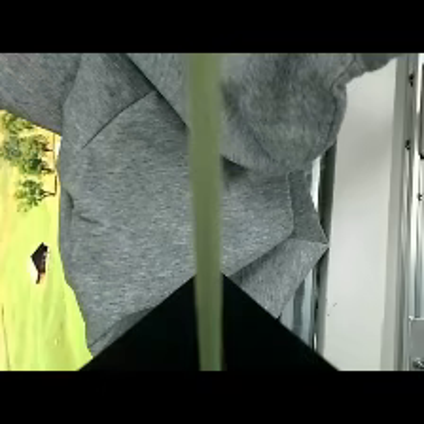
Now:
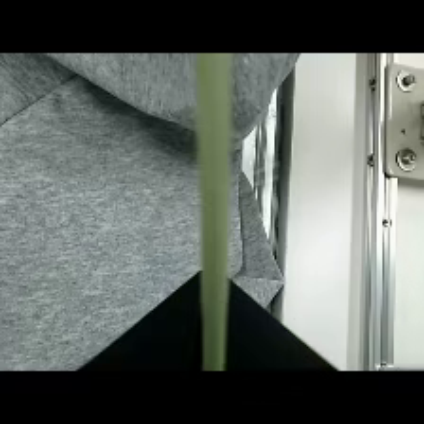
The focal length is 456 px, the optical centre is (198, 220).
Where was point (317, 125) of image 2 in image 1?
[360, 115]
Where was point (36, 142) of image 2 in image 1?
[143, 127]
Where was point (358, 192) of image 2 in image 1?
[396, 172]
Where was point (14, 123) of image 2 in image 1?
[128, 112]
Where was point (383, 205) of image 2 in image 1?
[417, 182]
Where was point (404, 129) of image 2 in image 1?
out of view
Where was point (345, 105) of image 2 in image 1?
[385, 97]
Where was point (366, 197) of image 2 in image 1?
[402, 177]
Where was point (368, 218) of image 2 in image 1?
[403, 195]
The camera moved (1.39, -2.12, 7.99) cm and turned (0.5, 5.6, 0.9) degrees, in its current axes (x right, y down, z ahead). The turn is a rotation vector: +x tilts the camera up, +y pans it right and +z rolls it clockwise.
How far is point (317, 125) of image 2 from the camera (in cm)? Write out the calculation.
Same point in image 1: (360, 115)
Lens distortion: small
Corrected for the turn = (360, 115) rotated by (-0.5, -5.6, -0.9) degrees = (310, 120)
Disparity in x = 310 - 317 = -7 px, too small to triangulate
Depth by eye: about 38.1 cm
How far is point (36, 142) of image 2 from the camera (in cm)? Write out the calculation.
Same point in image 1: (143, 127)
Lens distortion: small
Corrected for the turn = (143, 127) rotated by (-0.5, -5.6, -0.9) degrees = (96, 131)
Disparity in x = 96 - 36 = 60 px
Pixels from centre = 96 - 198 = -102 px
Depth = (focal length * move right - pixels from centre * move ahead) / disparity = (456 * 1.39 - (-102) * 7.99) / 60 = (633.84 - (-814.98)) / 60 = 1448.82 / 60 = 24.1 cm
